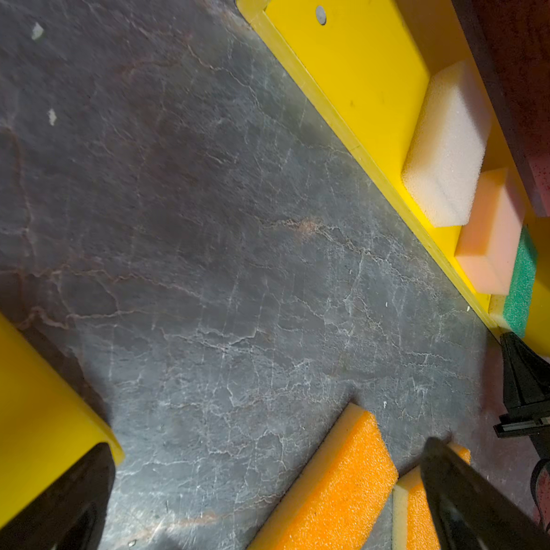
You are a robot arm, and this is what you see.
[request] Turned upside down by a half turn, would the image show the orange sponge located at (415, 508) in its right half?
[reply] no
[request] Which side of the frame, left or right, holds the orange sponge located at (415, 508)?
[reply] right
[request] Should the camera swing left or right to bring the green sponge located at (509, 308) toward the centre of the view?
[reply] right
